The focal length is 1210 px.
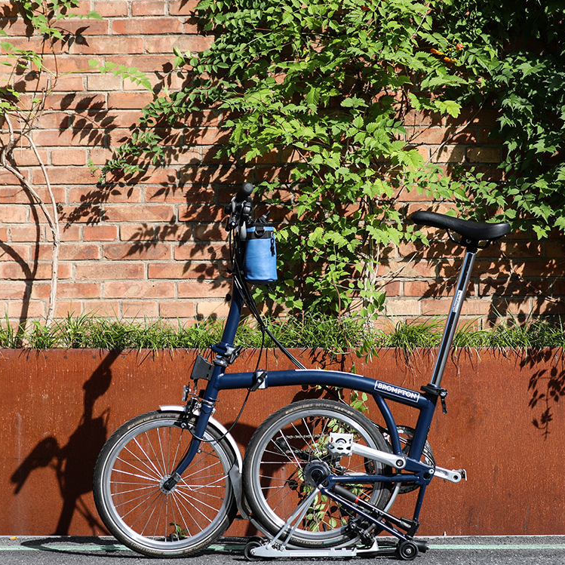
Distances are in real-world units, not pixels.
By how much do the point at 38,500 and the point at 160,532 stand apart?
575mm

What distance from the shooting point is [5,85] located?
644cm

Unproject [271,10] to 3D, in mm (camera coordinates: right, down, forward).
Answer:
(-52, -1345, 5990)

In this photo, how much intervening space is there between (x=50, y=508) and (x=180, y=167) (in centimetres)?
198

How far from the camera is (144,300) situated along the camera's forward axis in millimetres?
6522

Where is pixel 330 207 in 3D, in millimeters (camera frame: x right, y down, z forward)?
(240, -375, 6023)

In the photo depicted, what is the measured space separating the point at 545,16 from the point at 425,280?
59.8 inches

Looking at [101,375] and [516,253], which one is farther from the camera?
[516,253]

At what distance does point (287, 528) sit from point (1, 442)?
1.54 meters

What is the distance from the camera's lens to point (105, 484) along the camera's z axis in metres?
4.87

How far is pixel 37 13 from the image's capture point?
641 cm

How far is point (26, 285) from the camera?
653 cm

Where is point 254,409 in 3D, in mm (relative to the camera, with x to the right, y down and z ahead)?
(-128, 585, 5558)

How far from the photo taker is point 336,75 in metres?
6.12

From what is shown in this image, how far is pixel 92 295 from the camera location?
6.53 metres

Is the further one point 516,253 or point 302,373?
point 516,253

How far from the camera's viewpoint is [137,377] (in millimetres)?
5591

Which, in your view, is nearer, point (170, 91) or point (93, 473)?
point (93, 473)

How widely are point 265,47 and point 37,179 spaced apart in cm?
143

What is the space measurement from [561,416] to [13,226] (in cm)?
303

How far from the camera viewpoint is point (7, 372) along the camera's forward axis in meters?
5.58
